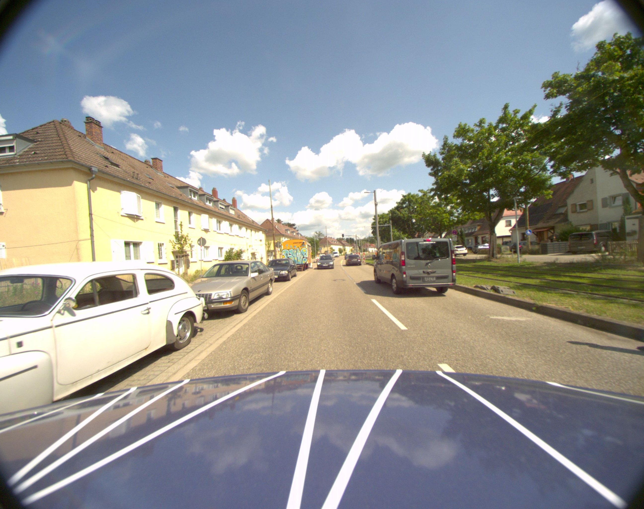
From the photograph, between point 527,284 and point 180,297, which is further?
point 527,284

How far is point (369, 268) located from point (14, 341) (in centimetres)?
2178

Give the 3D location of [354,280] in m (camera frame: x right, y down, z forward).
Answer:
(1.91, 1.43, 13.62)

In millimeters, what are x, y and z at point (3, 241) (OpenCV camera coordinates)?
(-15424, -725, 10912)

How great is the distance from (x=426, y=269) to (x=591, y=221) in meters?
32.2

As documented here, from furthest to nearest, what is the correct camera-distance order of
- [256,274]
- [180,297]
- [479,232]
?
1. [479,232]
2. [256,274]
3. [180,297]

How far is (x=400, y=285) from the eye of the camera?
295 inches

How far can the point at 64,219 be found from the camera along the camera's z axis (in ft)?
35.3

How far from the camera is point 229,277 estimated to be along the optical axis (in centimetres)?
734

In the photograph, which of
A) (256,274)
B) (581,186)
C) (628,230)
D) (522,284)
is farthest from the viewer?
(581,186)

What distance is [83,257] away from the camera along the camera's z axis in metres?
10.9

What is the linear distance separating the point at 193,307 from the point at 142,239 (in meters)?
13.6

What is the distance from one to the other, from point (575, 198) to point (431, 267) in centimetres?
3347

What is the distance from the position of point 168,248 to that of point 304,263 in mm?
10934

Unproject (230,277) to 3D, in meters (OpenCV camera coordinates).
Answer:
(-3.54, 0.80, 8.65)

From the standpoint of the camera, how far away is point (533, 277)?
10.8 metres

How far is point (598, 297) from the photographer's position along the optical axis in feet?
21.7

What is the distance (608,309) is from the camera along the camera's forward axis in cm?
549

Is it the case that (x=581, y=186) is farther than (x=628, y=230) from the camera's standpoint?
Yes

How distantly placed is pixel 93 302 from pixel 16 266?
31.0 ft

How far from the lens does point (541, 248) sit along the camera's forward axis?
2432 cm

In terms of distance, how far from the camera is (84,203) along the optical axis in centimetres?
1109

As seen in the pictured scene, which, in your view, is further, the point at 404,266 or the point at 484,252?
the point at 484,252
